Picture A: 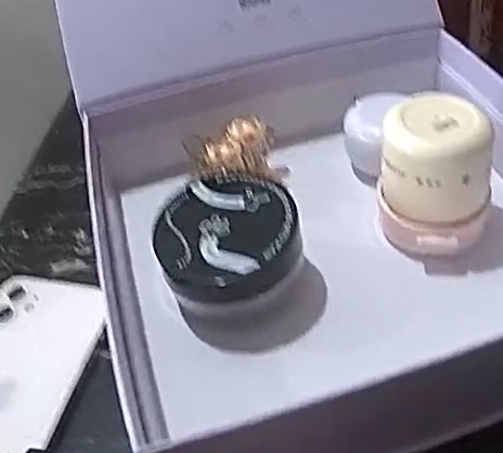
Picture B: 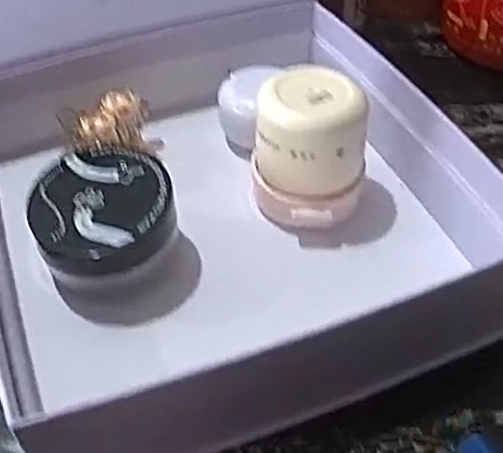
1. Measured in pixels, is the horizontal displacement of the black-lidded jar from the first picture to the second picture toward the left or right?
Left
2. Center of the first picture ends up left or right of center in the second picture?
Left
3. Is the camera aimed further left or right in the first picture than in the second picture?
Left
